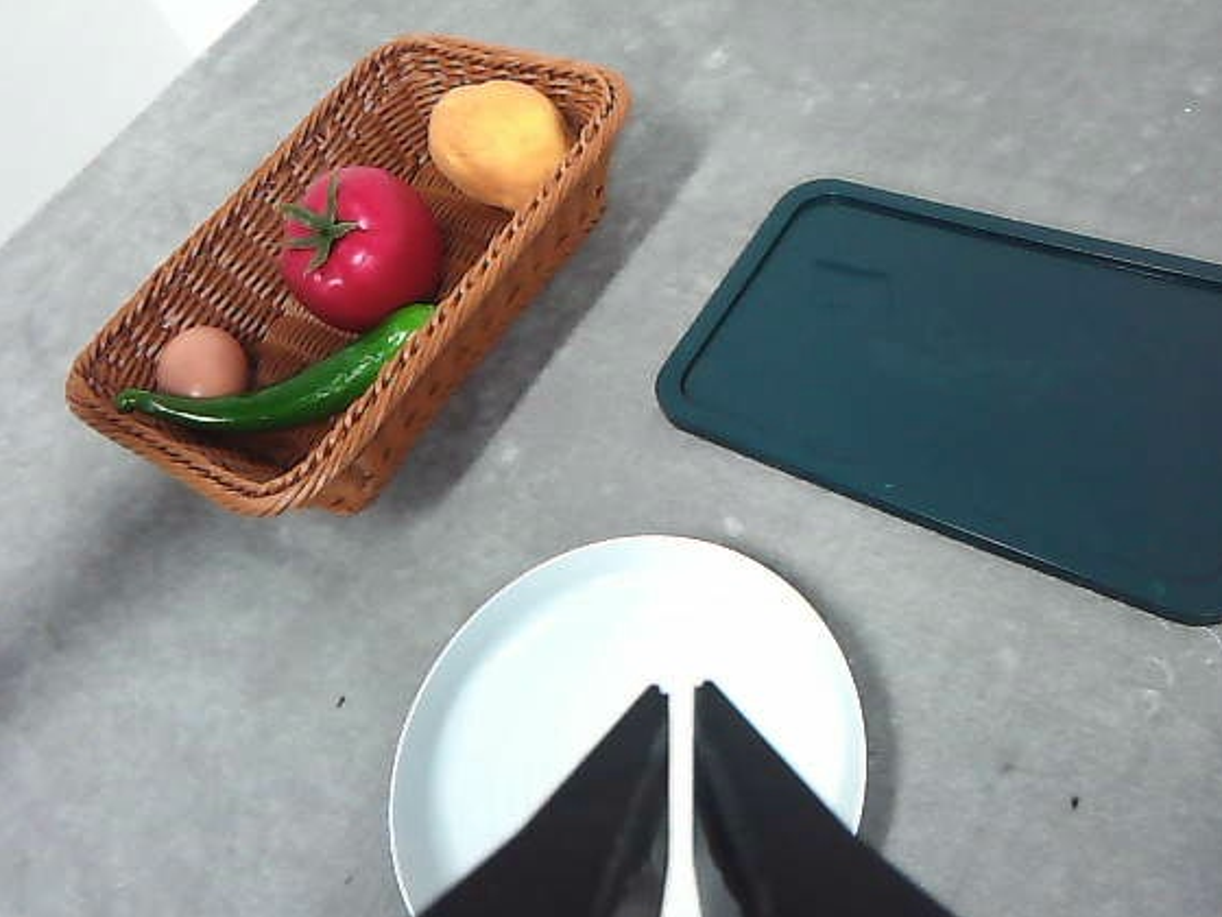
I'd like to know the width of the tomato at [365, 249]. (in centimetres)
~8.3 centimetres.
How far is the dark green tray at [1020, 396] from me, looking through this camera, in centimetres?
~42.3 centimetres.
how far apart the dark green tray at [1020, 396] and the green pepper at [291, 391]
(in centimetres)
~34.5 centimetres.
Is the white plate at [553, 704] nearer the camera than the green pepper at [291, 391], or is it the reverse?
The white plate.
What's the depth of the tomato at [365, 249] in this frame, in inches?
~19.3 inches.
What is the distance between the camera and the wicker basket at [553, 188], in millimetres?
~478 millimetres.
